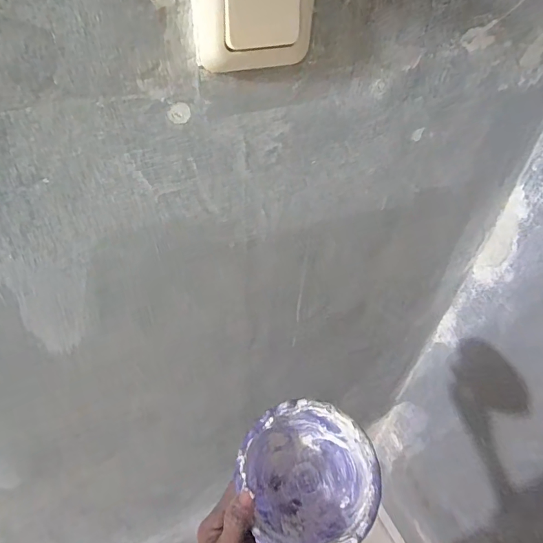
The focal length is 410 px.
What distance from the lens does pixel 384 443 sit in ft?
3.92

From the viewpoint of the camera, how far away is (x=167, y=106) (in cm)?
26.9

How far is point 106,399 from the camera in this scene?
0.47m

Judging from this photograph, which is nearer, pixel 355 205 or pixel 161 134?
pixel 161 134

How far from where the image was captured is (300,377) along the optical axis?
67.3 cm

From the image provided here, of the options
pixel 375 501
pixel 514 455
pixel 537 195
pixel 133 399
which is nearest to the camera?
pixel 375 501

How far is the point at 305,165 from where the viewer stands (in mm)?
358

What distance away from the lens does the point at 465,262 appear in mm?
678

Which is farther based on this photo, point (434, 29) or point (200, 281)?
point (200, 281)

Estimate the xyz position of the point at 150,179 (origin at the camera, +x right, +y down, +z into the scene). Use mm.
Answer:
(-90, -69, 301)

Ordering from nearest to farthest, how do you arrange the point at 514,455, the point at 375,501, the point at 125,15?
the point at 125,15 < the point at 375,501 < the point at 514,455

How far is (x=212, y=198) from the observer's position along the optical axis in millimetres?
340

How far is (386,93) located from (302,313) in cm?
29.0

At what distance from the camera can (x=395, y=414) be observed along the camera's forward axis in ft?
3.57

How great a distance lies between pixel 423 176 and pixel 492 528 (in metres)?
0.81

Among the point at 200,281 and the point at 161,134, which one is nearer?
the point at 161,134

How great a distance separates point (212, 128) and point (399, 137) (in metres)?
0.20

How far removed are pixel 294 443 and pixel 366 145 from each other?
0.31 m

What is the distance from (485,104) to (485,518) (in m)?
0.85

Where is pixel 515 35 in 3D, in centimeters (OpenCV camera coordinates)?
(23.0, -22.3, 37.8)

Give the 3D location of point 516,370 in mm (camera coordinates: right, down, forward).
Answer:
(406, 163, 692)

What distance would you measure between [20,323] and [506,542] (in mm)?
977

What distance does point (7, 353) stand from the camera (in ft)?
1.18
